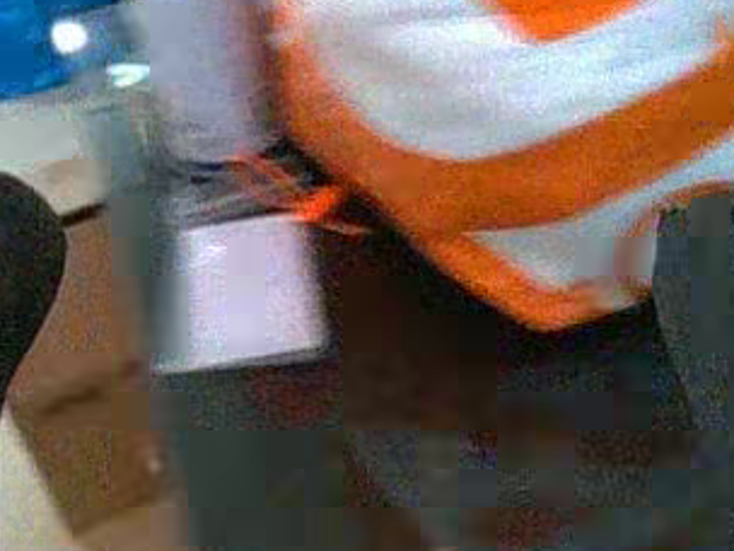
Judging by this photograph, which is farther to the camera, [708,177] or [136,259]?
[136,259]

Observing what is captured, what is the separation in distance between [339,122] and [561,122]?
8.0cm

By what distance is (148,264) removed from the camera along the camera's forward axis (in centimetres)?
41.5

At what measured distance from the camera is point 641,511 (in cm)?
32.5

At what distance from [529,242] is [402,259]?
7.4 cm

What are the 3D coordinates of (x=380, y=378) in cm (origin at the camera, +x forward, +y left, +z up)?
(36.8, -0.4, -3.7)

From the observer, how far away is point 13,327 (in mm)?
88

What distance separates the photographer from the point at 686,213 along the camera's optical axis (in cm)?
9.9

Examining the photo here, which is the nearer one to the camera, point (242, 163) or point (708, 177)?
point (708, 177)

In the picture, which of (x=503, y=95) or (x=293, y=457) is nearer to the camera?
(x=503, y=95)

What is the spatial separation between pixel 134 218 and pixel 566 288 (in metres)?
0.196

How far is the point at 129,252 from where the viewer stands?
426 mm

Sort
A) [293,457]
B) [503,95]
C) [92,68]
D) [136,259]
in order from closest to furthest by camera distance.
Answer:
[503,95], [293,457], [136,259], [92,68]

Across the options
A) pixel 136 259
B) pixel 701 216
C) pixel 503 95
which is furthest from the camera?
pixel 136 259

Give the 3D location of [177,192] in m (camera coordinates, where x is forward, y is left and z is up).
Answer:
(0.441, 0.086, 0.038)

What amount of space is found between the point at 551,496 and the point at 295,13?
0.584ft

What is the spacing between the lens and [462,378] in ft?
1.198

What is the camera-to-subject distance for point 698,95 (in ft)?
1.017

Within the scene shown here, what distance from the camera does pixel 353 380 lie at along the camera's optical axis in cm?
36.8

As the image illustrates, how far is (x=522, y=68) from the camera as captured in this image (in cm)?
29.7

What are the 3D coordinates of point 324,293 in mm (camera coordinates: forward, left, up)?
(394, 17, -7)

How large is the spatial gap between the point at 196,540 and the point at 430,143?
0.152m
